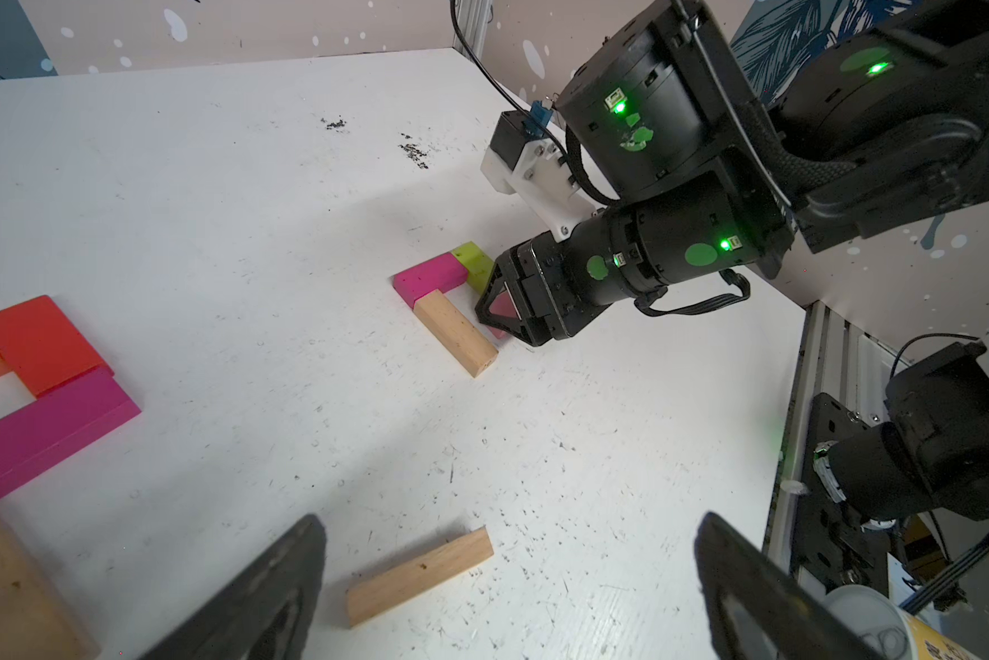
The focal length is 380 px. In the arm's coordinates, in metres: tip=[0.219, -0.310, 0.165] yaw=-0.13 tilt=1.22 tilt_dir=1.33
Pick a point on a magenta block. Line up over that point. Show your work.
Magenta block: pixel (429, 274)
Where the gripper would land: (420, 611)
Error right in the picture ≈ -0.029 m (measured parallel to the ground, though from here the point appears right of the landing spot)
Error up in the picture ≈ 0.218 m
Picture right, in the arm's axes = (cos(yaw), sin(yaw)) = (cos(-0.13), sin(-0.13)) = (0.992, -0.130)
Picture up, in the arm's axes = (-sin(yaw), cos(yaw)) = (0.130, 0.992)
Move = error right × picture right + error up × picture up = -0.029 × (0.992, -0.130) + 0.218 × (0.130, 0.992) = (0.000, 0.220) m
Target = tip + move = (0.219, -0.310) + (0.000, 0.220) = (0.219, -0.090) m
Distance to move = √(0.000² + 0.220²) = 0.220 m
Lined up before the move (within 0.02 m)? 0.220 ≥ 0.02, so no
